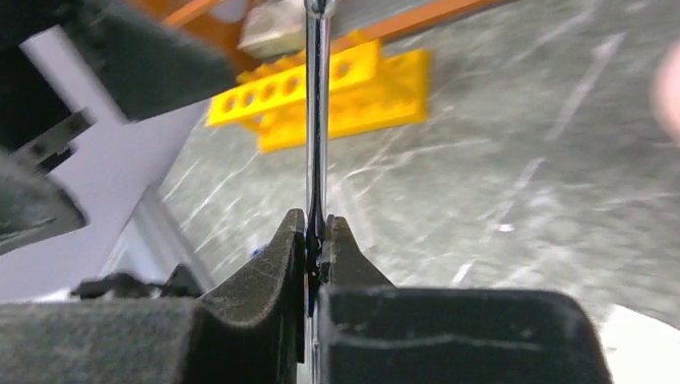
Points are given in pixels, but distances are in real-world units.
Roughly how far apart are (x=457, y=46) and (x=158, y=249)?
507mm

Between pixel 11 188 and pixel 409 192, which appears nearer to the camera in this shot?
pixel 11 188

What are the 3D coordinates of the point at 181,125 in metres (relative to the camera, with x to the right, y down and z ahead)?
(-0.257, -0.108, 0.709)

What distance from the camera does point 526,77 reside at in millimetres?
377

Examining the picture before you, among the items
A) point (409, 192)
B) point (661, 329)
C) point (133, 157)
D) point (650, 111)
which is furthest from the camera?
point (133, 157)

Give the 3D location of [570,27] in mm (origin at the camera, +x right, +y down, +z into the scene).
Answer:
(195, -139, 364)

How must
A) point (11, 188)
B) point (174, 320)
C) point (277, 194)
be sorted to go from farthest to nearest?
point (277, 194) > point (11, 188) > point (174, 320)

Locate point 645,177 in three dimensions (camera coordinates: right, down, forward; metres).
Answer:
(0.212, -0.010, 0.303)

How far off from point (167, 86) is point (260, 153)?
396mm

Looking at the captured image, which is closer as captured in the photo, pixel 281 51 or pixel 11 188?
pixel 11 188

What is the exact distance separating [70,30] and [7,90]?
0.04 m

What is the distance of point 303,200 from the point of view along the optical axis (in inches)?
19.94

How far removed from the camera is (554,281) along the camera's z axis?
32.3 centimetres

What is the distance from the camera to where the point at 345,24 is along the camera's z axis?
0.54 m

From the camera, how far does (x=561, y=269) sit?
1.054 feet

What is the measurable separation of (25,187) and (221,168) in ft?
1.73

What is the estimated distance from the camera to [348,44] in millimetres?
496

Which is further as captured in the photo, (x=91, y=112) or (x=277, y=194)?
(x=91, y=112)

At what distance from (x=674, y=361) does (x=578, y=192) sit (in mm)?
120

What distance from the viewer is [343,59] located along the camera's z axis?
39.2 cm

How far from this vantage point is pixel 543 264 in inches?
13.00

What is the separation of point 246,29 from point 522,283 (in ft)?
1.51

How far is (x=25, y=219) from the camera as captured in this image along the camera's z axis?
0.384 ft
